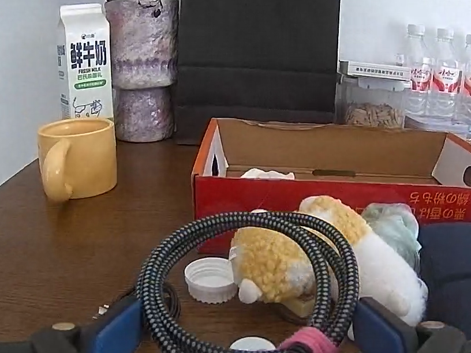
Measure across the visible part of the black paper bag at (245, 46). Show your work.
Actual span: about 25.2 cm
Edges: (178, 44), (337, 50)
Apparent span = sqrt((337 - 178)^2 + (50 - 44)^2) = 159 px
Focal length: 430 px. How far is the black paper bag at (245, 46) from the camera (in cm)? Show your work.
Depth = focal length * actual span / apparent span = 430 * 25.2 / 159 = 68.2 cm
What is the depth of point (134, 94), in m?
0.681
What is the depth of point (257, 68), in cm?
66.4
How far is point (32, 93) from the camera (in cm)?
77.7
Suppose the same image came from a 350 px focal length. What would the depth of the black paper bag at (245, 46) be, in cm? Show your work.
Depth = focal length * actual span / apparent span = 350 * 25.2 / 159 = 55.5 cm
